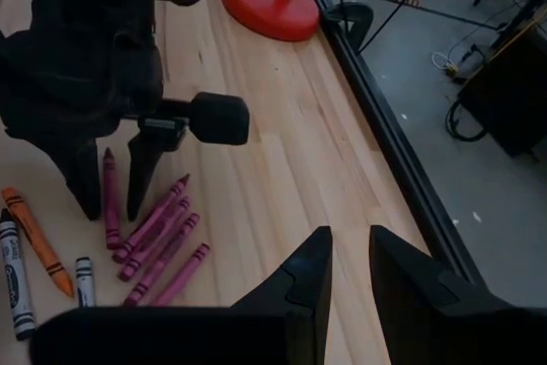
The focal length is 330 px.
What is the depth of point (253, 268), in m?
0.273
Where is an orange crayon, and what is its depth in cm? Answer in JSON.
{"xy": [15, 202], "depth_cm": 22.7}
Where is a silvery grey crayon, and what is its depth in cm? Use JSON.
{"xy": [8, 233], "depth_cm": 21.6}
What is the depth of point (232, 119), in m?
0.218
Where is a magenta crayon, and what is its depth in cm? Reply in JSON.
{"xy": [168, 221], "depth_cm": 26.3}
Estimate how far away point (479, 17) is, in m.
3.474
